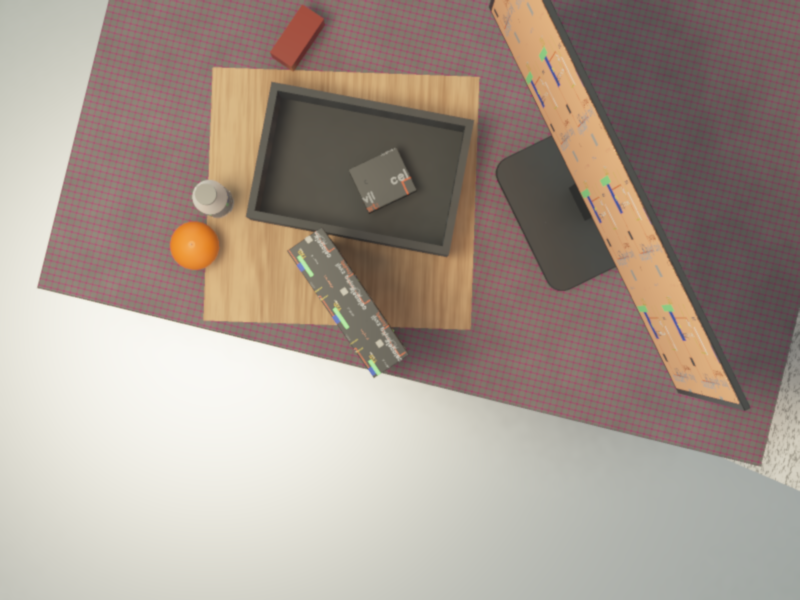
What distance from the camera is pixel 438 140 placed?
2122 millimetres

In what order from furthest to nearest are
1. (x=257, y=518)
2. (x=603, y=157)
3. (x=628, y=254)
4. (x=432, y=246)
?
1. (x=257, y=518)
2. (x=432, y=246)
3. (x=628, y=254)
4. (x=603, y=157)

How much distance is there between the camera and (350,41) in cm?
212.7

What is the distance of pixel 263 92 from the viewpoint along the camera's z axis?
2.125 meters

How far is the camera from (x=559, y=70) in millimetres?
1706

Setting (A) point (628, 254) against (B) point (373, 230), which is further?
(B) point (373, 230)

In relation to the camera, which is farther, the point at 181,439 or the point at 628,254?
the point at 181,439

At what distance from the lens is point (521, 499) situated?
273.1 centimetres

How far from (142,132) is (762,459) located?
3.457 ft

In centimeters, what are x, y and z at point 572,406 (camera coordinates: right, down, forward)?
(25.9, 16.0, 212.3)

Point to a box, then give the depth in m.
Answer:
(382, 180), 2.093 m

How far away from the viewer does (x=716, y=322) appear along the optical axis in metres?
2.125

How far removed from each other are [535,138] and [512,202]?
10.4 centimetres

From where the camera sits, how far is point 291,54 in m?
2.080

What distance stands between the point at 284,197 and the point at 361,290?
1.131 ft

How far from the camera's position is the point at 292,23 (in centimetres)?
208.1

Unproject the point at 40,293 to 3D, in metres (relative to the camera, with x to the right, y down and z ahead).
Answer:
(-0.695, -0.013, 2.730)

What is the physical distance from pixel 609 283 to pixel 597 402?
0.180 metres
